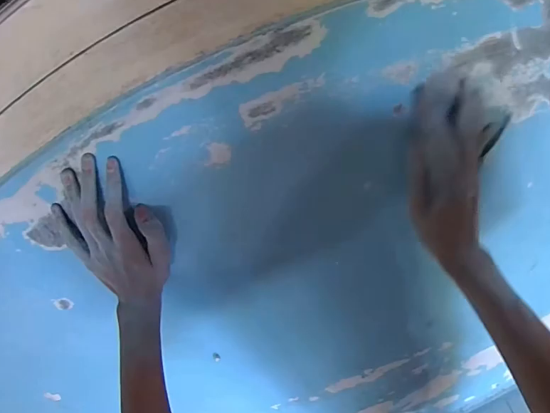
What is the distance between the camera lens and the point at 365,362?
74.6 centimetres

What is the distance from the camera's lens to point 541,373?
31.1 cm

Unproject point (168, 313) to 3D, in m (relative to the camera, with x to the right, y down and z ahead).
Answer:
(-0.137, 0.122, 0.512)

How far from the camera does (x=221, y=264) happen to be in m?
0.469

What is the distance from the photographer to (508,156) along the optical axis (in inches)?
16.86

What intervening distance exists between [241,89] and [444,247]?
23.1cm

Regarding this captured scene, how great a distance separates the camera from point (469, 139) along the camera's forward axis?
35.4cm

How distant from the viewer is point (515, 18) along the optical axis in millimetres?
310

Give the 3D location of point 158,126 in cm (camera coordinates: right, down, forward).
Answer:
(-9.8, -6.2, 34.3)

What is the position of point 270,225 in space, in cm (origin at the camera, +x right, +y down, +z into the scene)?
(-0.4, 1.9, 44.8)

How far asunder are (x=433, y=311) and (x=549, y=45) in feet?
1.538

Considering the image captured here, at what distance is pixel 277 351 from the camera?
0.641 m

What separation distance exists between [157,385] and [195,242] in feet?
0.480

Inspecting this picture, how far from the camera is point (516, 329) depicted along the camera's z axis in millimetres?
330

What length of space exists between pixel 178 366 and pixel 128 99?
0.417m

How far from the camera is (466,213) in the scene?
36.6 cm
